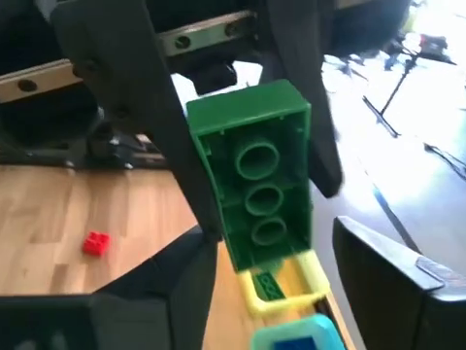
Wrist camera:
what in-plane offset gets the end effector aligned with the teal bin @ [311, 333] in the wrist cam view -> Right by 8.2 centimeters; down by 33.3 centimeters
Along the gripper's forward direction, how far do the fingertips have left to the teal bin @ [311, 333]? -> 26.2 centimeters
